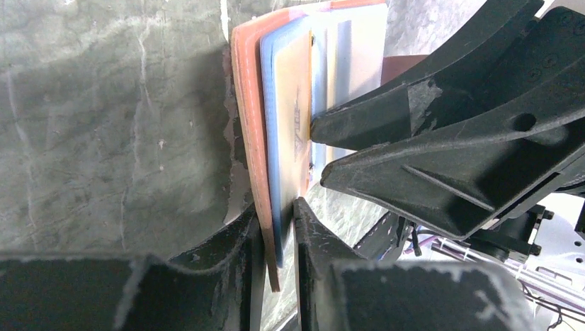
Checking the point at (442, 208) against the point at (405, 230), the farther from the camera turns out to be the point at (405, 230).
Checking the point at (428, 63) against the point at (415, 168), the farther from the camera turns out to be the point at (428, 63).
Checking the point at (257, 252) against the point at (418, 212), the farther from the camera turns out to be the point at (418, 212).
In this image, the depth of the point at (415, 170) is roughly 5.2 inches.
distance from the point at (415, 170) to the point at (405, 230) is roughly 12.3 inches
